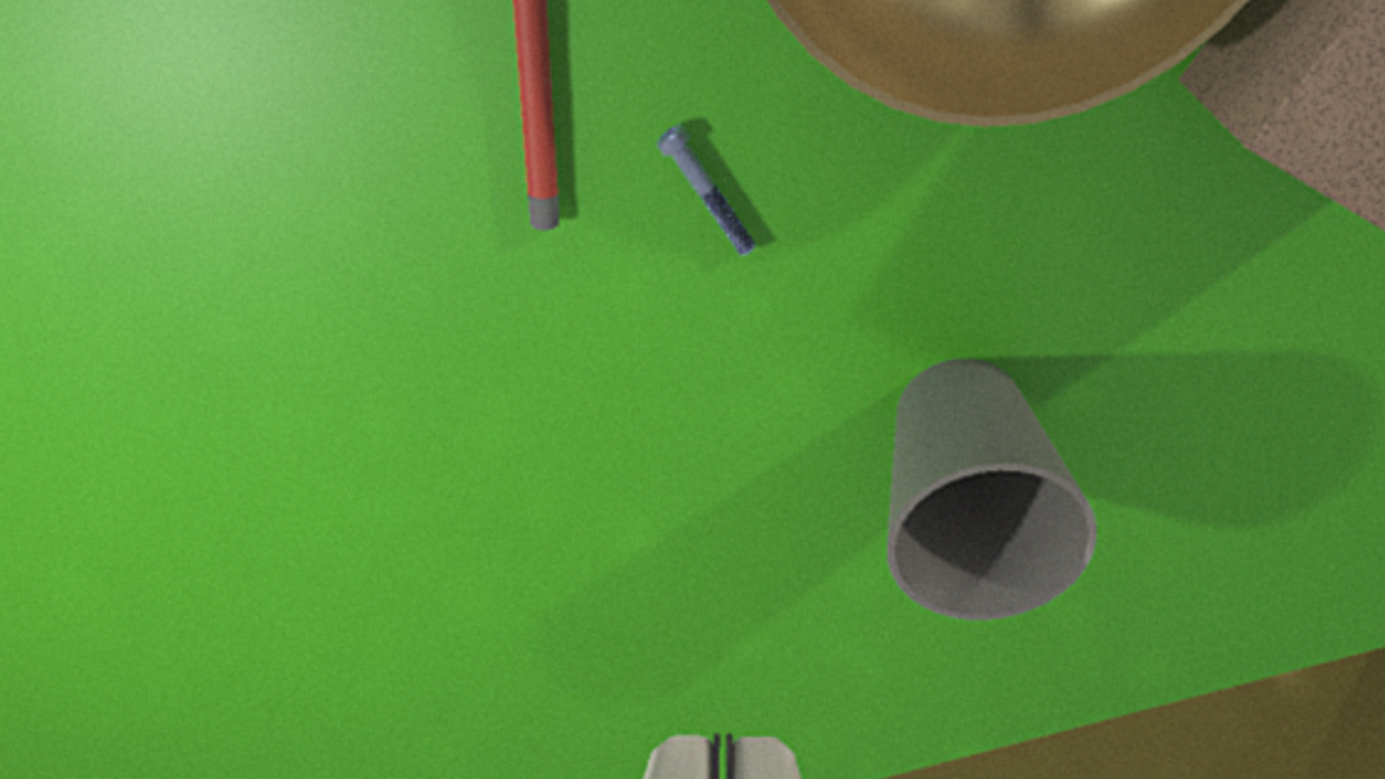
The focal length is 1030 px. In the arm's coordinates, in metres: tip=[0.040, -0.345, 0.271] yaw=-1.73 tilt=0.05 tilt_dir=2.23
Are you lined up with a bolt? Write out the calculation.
Bolt: pixel (706, 186)
Where the gripper would land: (764, 8)
Offset right in the image ≈ -0.020 m
Offset up in the image ≈ -0.062 m
Image right, in the arm's axes = (cos(yaw), sin(yaw)) = (cos(-1.73), sin(-1.73)) = (-0.159, -0.987)
Image up, in the arm's axes = (-sin(yaw), cos(yaw)) = (0.987, -0.159)
Move = offset right · image right + offset up · image up = -0.020 · (-0.159, -0.987) + (-0.062) · (0.987, -0.159) = (-0.058, 0.030) m
Target = tip + move = (0.040, -0.345) + (-0.058, 0.030) = (-0.018, -0.315) m
Distance to move = √((-0.058)² + 0.030²) = 0.065 m
Lined up (within 0.02 m)? 0.065 ≥ 0.02, so no
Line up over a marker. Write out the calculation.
Marker: pixel (533, 62)
Where the gripper would land: (764, 8)
Offset right in the image ≈ -0.081 m
Offset up in the image ≈ -0.019 m
Image right, in the arm's axes = (cos(yaw), sin(yaw)) = (cos(-1.73), sin(-1.73)) = (-0.159, -0.987)
Image up, in the arm's axes = (-sin(yaw), cos(yaw)) = (0.987, -0.159)
Move = offset right · image right + offset up · image up = -0.081 · (-0.159, -0.987) + (-0.019) · (0.987, -0.159) = (-0.006, 0.083) m
Target = tip + move = (0.040, -0.345) + (-0.006, 0.083) = (0.034, -0.262) m
Distance to move = √((-0.006)² + 0.083²) = 0.083 m
Lined up to begin with (within 0.02 m)? 0.083 ≥ 0.02, so no
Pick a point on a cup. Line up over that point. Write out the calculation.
Cup: pixel (984, 516)
Where the gripper would land: (764, 8)
Offset right in the image ≈ 0.104 m
Offset up in the image ≈ -0.195 m
Image right, in the arm's axes = (cos(yaw), sin(yaw)) = (cos(-1.73), sin(-1.73)) = (-0.159, -0.987)
Image up, in the arm's axes = (-sin(yaw), cos(yaw)) = (0.987, -0.159)
Move = offset right · image right + offset up · image up = 0.104 · (-0.159, -0.987) + (-0.195) · (0.987, -0.159) = (-0.209, -0.072) m
Target = tip + move = (0.040, -0.345) + (-0.209, -0.072) = (-0.169, -0.417) m
Distance to move = √((-0.209)² + (-0.072)²) = 0.221 m
Lined up to begin with (within 0.02 m)? 0.221 ≥ 0.02, so no
